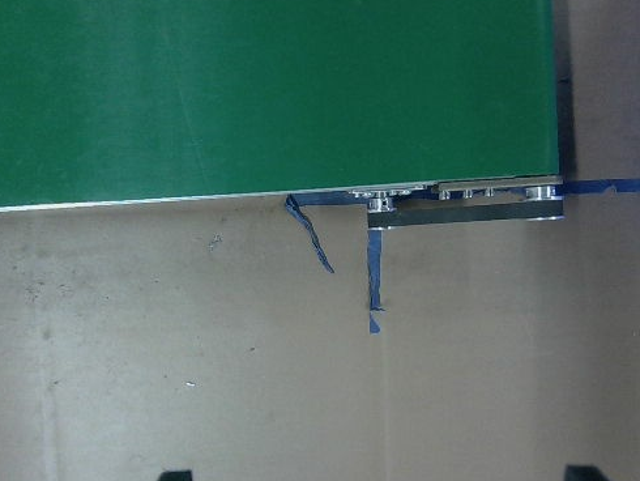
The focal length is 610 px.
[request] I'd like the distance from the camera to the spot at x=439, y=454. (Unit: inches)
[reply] 18.0 in.
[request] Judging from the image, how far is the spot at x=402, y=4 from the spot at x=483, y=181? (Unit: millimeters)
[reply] 120 mm.
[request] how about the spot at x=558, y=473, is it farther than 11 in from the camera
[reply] Yes.
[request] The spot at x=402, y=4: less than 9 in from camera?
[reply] No.
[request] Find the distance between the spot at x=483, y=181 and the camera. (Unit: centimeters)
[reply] 37.8 cm.
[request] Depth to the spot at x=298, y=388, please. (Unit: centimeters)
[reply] 45.5 cm.
